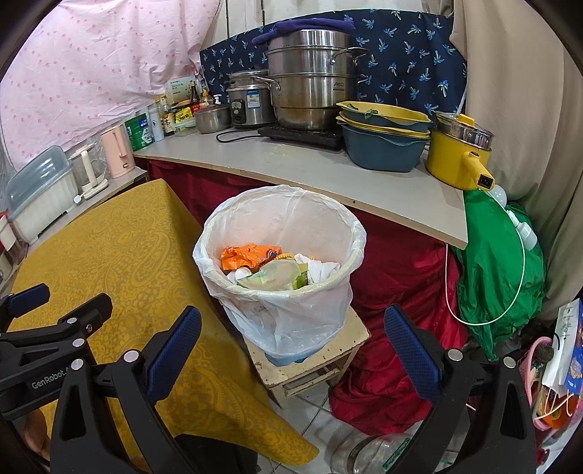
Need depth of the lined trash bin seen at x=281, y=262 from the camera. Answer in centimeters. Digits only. 33.3
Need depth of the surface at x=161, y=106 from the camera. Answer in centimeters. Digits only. 91.6
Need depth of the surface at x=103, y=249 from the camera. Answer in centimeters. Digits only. 35.9
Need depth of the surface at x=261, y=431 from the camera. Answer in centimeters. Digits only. 17.9
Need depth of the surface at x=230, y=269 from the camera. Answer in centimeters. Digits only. 36.3
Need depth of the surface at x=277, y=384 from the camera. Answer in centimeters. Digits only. 39.9
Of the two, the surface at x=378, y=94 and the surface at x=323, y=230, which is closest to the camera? surface at x=323, y=230
